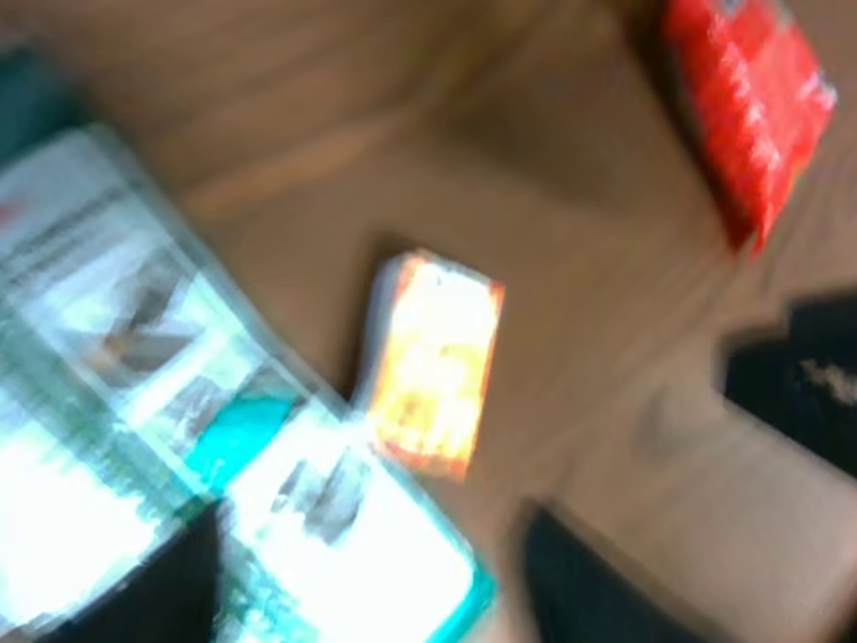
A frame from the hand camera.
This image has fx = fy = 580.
Measured from the camera, the red snack bag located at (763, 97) is 29.3 centimetres away.
In this camera frame, the fingers aim at the red snack bag once they move up.
With the gripper as reference, the red snack bag sits to the right.
